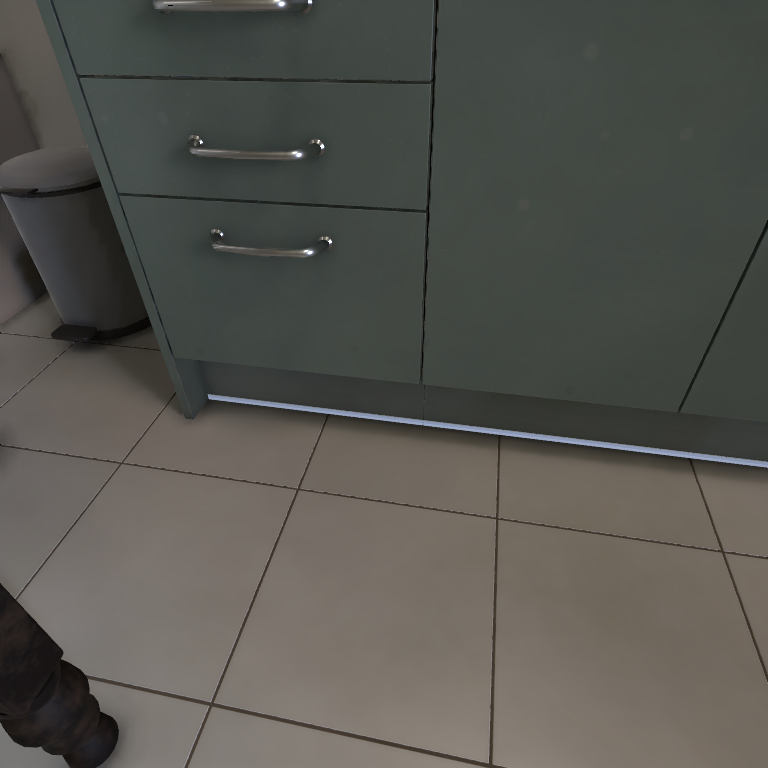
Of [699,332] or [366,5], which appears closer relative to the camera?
[366,5]

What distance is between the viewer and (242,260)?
29.54 inches

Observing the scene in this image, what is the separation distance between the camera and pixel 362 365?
83.2 centimetres

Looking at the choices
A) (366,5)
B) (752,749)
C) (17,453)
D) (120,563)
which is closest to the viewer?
(366,5)

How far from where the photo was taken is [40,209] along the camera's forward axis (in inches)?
40.04

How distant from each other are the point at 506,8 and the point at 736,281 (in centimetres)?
41.8

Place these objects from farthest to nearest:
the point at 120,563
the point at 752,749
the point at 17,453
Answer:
the point at 17,453
the point at 120,563
the point at 752,749

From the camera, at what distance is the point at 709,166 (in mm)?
562

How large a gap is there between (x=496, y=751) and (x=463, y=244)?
60.2 centimetres

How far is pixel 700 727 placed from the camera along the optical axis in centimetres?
58.9

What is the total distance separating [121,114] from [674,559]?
3.189 feet

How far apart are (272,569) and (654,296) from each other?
0.648 m

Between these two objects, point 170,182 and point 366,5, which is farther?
point 170,182

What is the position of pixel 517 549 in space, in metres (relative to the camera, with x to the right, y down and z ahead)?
(0.200, 0.248, 0.770)

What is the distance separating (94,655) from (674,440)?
37.01 inches

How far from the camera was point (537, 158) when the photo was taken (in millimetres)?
590

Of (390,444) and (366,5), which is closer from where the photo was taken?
(366,5)

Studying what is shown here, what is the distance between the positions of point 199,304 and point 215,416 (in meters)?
0.271

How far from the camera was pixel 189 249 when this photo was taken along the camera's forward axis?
0.756 meters

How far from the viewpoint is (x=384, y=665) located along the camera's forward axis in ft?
2.118

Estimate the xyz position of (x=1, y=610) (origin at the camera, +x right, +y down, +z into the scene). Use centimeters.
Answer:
(-30.0, 17.8, 40.2)

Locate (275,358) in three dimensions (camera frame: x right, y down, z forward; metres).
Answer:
(-0.182, -0.043, 0.858)

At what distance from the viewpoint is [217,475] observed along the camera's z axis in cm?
89.0
